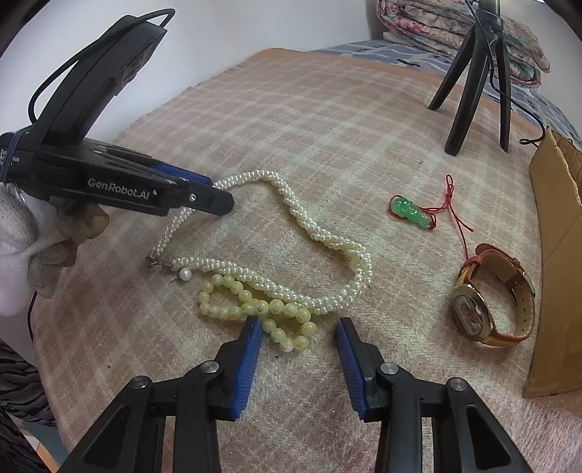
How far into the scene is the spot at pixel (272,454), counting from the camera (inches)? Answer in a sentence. The depth is 3.1 in.
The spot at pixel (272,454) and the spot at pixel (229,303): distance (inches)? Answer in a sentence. They're about 3.4 in apart.
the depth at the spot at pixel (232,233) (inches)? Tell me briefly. Estimated at 6.4 in.
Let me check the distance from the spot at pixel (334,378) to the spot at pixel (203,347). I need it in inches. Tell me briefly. ~2.9 in
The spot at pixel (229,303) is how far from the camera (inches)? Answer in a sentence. The camera is 5.2 in from the spot at pixel (229,303).
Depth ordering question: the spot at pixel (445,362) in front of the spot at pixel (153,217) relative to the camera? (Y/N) Y.
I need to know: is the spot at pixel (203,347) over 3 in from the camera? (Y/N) Y.
